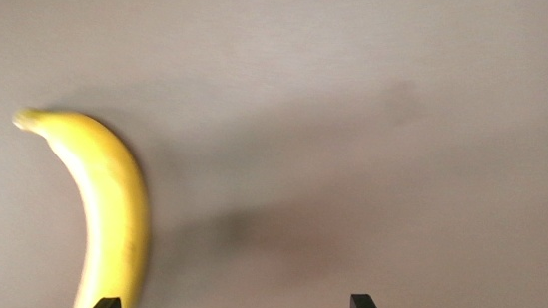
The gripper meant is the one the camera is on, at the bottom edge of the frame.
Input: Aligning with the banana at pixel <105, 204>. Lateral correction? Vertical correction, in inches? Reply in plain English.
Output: The planar move that aligns the end effector with the banana at pixel <105, 204> is 3.9 inches to the left and 0.8 inches up.
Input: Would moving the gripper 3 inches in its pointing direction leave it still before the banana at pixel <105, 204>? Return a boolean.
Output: true
